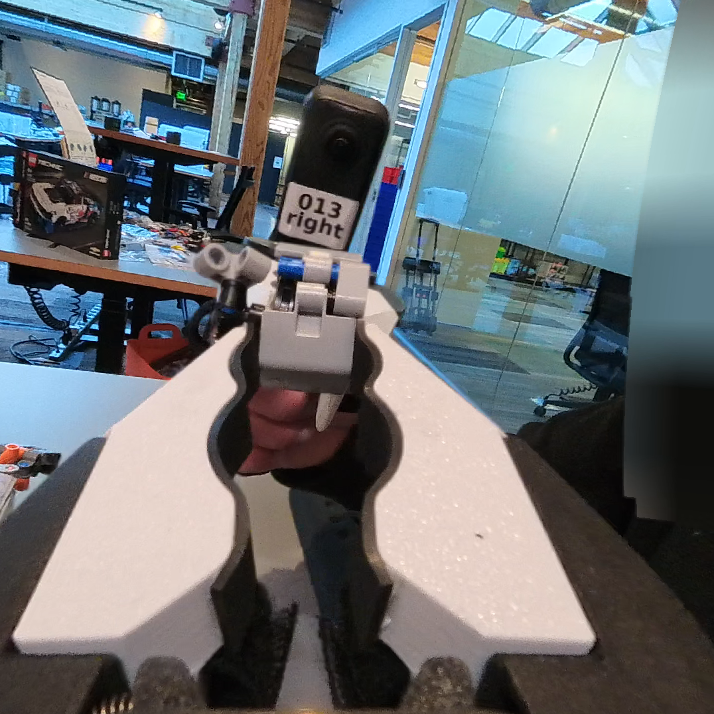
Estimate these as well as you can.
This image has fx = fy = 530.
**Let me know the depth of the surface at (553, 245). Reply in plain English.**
The distance between the lens and the surface at (553, 245) is 2.99 m.

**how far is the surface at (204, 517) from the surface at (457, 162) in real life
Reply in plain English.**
A straight line from the surface at (457, 162) to the surface at (204, 517) would be 4.15 m long.

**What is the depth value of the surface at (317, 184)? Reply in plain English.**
From the lens, the surface at (317, 184) is about 0.29 m away.

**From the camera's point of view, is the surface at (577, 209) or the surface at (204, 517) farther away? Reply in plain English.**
Of the surface at (204, 517) and the surface at (577, 209), the one farther from the camera is the surface at (577, 209).

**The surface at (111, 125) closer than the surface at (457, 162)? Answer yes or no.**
Yes

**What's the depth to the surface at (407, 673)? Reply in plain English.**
In this image, the depth of the surface at (407, 673) is roughly 0.31 m.

